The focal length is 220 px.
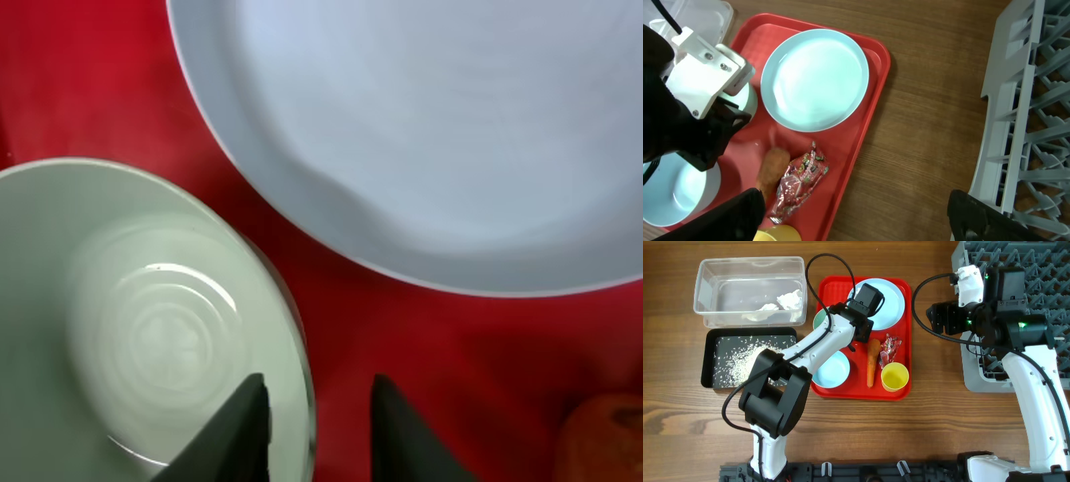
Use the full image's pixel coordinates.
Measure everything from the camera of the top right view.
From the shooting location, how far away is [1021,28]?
27.7cm

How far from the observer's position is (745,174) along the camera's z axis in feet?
1.15

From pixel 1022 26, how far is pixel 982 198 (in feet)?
0.74

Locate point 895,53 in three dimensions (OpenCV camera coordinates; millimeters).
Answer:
(71, -116, 376)

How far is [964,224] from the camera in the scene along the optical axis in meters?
0.08

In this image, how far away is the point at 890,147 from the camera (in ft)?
1.10

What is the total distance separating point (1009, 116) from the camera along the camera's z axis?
249 mm

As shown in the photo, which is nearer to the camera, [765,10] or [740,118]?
[740,118]

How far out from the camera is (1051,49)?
317 millimetres

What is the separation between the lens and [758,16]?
0.42 meters

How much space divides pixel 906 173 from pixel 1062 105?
0.787 feet

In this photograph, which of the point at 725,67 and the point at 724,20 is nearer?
the point at 725,67

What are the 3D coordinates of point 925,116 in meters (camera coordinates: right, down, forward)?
(0.112, -0.006, 0.341)

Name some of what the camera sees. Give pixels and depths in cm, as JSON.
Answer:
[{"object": "red-and-silver wrapper", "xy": [800, 177], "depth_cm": 32.3}]

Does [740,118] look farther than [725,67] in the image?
Yes

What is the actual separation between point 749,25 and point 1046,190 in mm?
553

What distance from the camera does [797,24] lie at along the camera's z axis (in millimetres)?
402
